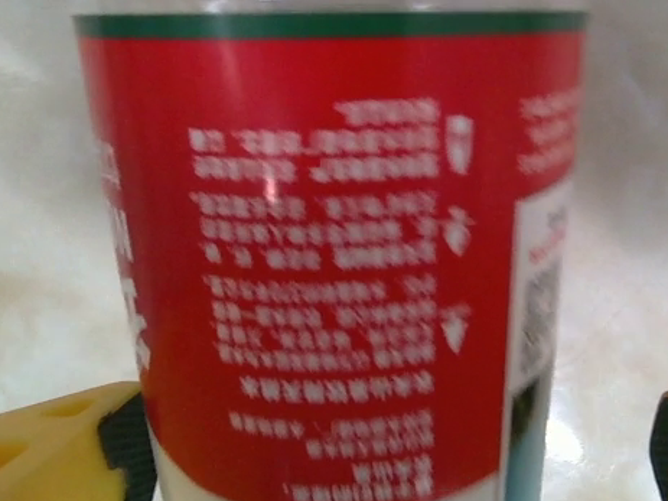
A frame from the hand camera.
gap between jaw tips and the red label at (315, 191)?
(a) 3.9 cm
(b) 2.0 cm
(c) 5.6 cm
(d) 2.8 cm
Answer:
(c)
